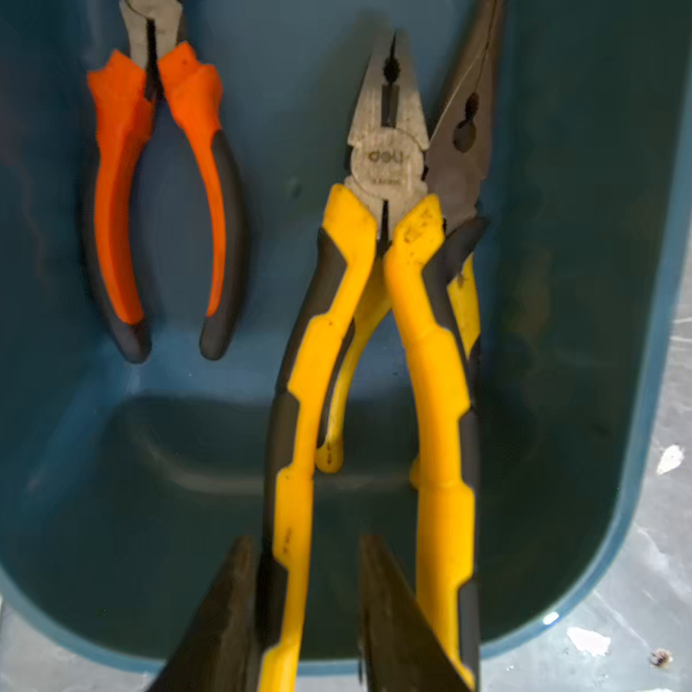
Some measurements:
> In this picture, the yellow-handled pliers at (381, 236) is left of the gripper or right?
Right, that's it.
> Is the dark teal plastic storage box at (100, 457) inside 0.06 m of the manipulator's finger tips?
no
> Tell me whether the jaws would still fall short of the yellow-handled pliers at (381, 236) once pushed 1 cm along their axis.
yes
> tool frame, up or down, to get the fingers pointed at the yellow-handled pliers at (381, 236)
The gripper should go up.
